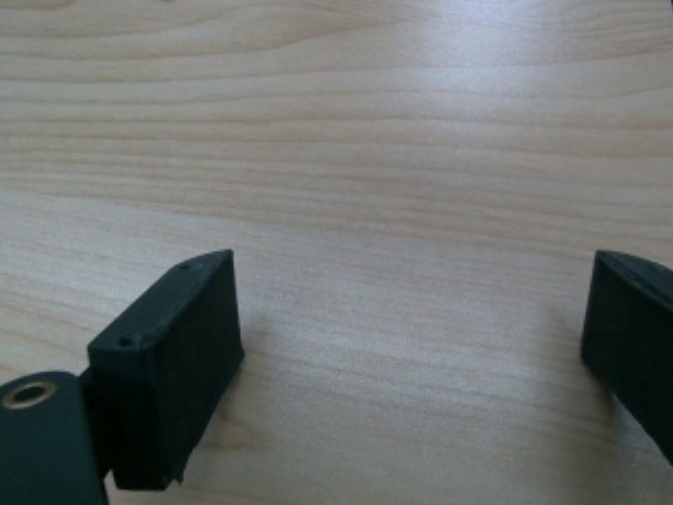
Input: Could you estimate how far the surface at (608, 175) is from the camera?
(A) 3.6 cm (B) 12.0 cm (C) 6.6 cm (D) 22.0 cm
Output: (B) 12.0 cm
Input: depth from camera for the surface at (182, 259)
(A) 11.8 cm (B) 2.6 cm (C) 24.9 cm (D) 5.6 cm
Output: (A) 11.8 cm
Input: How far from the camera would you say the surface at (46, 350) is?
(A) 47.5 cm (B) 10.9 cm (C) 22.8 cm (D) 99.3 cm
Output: (B) 10.9 cm
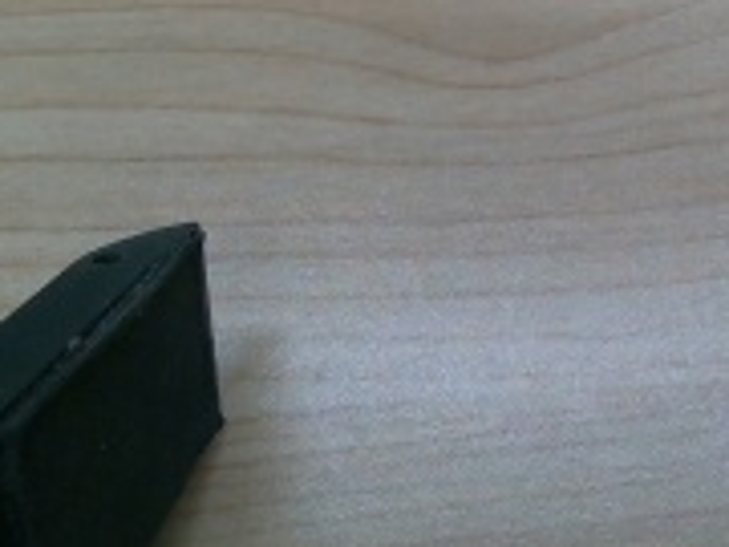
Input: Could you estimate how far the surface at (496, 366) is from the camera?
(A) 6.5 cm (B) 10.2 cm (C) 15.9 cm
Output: (B) 10.2 cm
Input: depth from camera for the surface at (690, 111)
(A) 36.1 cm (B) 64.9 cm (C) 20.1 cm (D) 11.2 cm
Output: (D) 11.2 cm
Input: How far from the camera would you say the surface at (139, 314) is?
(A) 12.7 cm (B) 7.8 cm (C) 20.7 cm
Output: (B) 7.8 cm
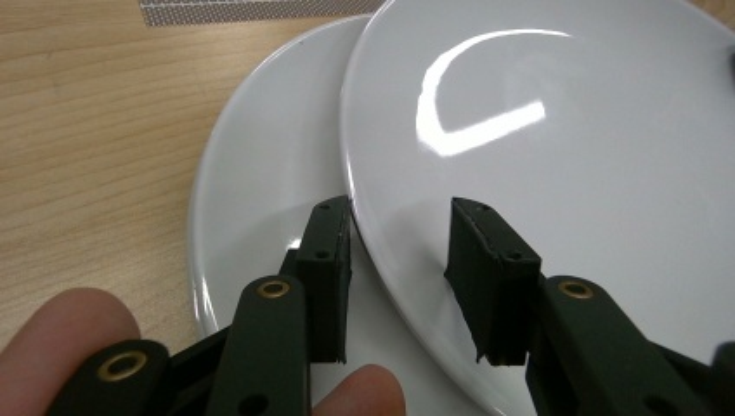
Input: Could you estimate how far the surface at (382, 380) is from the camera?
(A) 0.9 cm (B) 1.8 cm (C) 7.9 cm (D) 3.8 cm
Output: (C) 7.9 cm
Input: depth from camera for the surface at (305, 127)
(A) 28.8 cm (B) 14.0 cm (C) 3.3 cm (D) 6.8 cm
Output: (B) 14.0 cm
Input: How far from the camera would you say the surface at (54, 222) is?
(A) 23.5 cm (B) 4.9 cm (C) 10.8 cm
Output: (C) 10.8 cm
